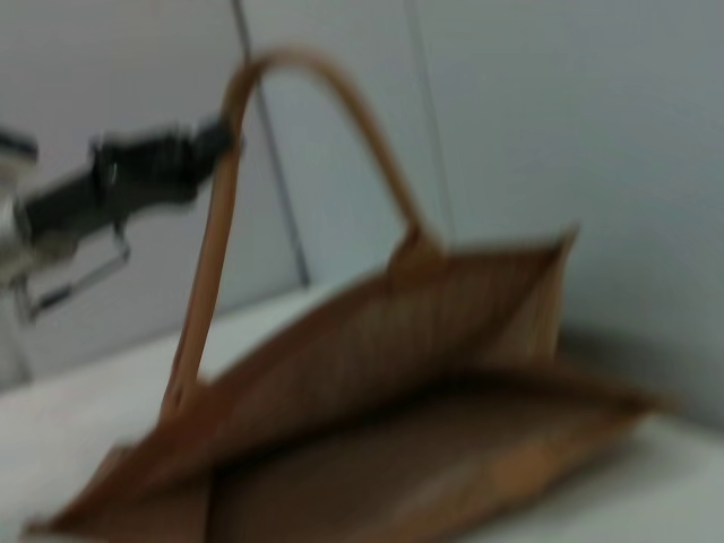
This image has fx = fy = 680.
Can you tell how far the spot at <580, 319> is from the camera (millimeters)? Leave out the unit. 584
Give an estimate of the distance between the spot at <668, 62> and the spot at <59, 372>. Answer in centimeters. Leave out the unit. 80.6
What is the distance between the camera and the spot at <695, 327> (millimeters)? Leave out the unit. 489
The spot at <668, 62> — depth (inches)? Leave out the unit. 17.3
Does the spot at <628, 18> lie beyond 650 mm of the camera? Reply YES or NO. NO.
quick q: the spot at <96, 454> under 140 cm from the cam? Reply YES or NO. YES.
